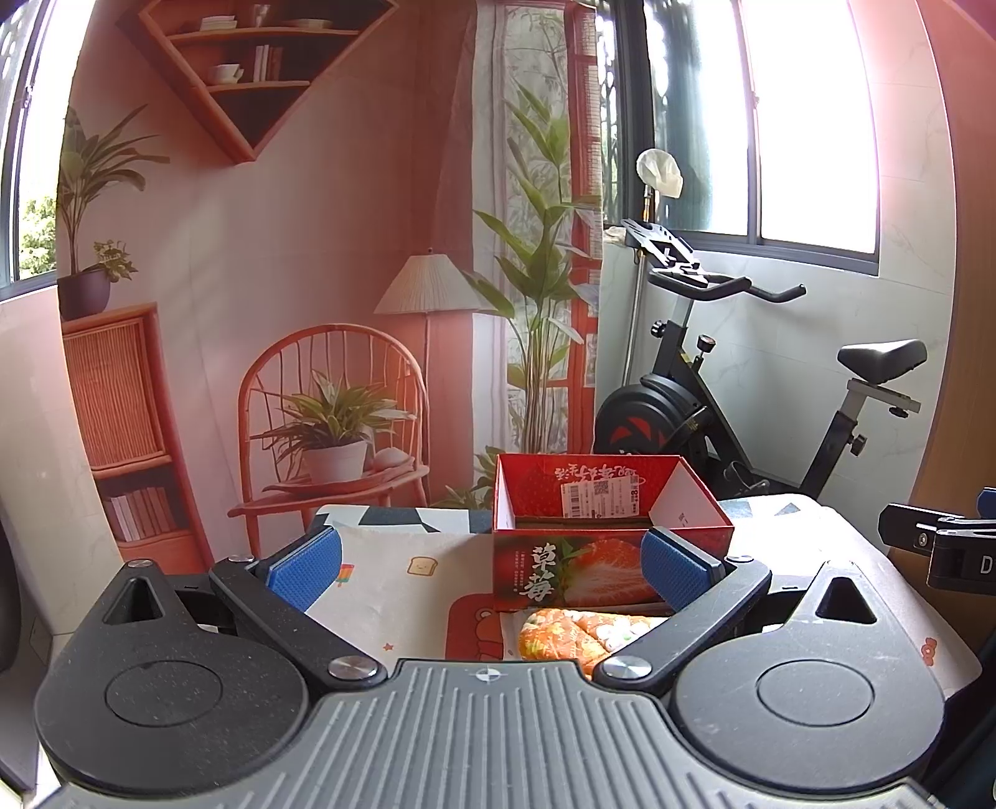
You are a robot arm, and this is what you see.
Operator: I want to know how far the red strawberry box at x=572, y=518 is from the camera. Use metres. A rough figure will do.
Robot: 0.77 metres.
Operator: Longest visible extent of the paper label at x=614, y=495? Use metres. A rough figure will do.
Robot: 0.13 metres.
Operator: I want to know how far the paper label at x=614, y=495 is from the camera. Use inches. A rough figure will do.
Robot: 30 inches.
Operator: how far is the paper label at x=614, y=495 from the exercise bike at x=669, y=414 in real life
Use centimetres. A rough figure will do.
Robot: 71 centimetres.
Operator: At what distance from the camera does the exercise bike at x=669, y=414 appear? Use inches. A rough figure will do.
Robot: 53 inches.
